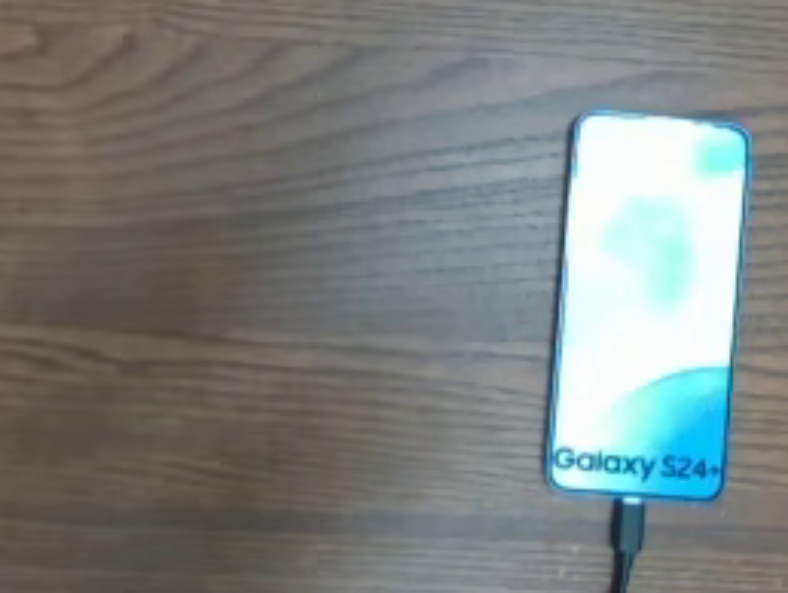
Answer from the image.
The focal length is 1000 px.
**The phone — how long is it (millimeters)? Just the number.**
158

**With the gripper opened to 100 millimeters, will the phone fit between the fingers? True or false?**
True

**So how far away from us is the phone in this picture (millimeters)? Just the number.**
413

